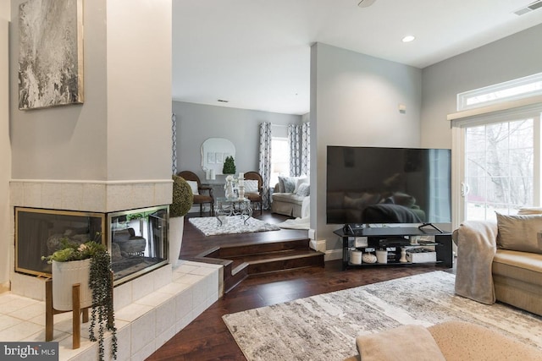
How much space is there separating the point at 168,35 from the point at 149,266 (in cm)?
178

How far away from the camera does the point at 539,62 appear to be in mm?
2938

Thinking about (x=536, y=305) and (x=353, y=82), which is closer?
(x=536, y=305)

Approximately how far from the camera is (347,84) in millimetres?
3596

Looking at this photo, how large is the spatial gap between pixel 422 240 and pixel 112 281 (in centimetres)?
352

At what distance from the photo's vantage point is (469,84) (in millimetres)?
3566

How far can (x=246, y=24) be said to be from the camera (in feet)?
9.78

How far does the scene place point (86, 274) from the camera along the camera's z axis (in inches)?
55.2

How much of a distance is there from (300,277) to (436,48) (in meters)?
3.49

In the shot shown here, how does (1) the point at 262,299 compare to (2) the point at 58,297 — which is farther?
(1) the point at 262,299

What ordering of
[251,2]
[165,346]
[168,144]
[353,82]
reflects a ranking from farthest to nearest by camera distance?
[353,82] > [251,2] > [168,144] > [165,346]

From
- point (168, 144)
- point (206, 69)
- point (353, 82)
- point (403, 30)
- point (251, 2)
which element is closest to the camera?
point (168, 144)

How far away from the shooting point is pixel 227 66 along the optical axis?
4184 mm

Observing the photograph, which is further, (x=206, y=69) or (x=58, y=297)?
(x=206, y=69)

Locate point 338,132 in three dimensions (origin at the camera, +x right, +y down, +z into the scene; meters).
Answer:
(0.91, -0.65, 3.55)

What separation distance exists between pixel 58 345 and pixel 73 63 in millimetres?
1645

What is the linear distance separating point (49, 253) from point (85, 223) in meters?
0.43

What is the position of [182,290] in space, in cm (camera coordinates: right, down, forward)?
(-67, 83, 199)

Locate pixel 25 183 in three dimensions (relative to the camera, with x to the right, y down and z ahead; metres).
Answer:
(-1.77, 0.02, 1.91)

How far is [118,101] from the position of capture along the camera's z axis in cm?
170

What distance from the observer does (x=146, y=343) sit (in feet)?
5.40

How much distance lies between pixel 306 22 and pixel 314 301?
2.90 m

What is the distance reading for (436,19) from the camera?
287cm
